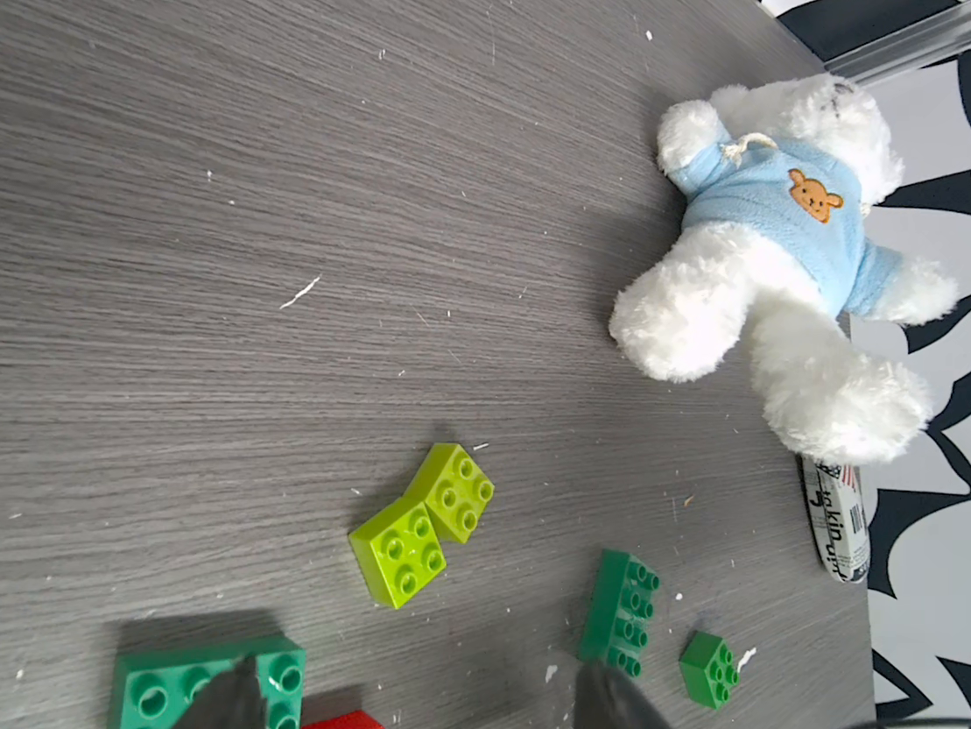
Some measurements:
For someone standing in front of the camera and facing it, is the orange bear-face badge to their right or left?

left

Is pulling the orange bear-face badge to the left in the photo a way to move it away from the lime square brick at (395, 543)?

no

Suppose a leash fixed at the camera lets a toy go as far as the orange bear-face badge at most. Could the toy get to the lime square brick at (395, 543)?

yes

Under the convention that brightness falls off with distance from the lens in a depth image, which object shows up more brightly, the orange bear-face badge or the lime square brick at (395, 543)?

the lime square brick

